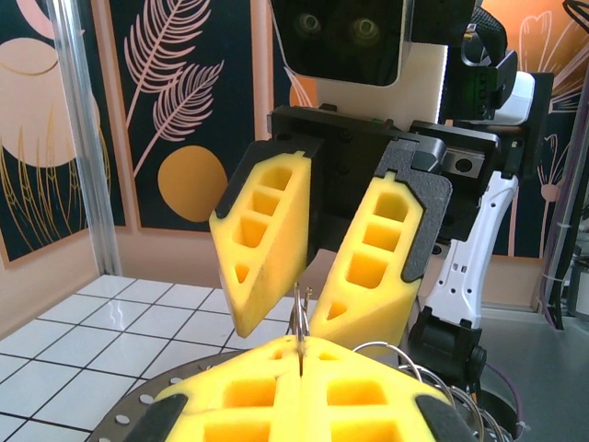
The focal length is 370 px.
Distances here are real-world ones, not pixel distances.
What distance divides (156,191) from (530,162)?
2.462 ft

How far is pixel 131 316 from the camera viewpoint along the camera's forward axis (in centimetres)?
72.6

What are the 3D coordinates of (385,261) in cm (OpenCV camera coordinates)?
(2.8, 1.1, 11.0)

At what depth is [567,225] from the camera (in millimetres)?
661

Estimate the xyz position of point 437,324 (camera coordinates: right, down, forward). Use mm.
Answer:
(180, 126, 450)

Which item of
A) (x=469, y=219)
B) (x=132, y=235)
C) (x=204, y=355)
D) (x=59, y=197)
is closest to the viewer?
(x=469, y=219)

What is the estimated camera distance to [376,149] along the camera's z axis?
0.145 m

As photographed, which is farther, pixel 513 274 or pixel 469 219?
pixel 513 274

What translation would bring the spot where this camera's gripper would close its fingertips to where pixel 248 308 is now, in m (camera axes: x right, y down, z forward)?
(-0.015, -0.008, 0.018)

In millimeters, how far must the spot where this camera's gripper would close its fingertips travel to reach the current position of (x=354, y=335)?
21

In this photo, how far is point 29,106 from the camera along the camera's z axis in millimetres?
722

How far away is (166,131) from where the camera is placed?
817 millimetres

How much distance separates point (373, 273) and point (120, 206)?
91.5cm

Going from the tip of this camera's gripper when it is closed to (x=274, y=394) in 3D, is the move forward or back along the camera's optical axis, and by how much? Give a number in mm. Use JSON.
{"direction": "back", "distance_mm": 27}

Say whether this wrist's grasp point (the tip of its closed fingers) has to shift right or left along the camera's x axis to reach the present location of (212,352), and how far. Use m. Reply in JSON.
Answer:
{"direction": "left", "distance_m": 0.140}

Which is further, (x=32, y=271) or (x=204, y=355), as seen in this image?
(x=32, y=271)

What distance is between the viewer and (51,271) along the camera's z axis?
79.9 centimetres

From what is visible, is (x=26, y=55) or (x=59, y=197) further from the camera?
(x=59, y=197)

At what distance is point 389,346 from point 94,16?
92.6 centimetres

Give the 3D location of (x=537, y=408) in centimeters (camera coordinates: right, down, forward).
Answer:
(34.5, 26.1, 50.8)

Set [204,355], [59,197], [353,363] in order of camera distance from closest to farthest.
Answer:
[353,363] < [204,355] < [59,197]

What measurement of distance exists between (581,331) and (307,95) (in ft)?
2.264

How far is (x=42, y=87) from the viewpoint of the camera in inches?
29.36

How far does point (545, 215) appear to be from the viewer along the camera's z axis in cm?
69.8

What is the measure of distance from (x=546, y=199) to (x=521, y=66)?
25.0 cm

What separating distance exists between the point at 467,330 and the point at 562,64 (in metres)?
0.507

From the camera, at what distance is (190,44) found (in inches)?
29.34
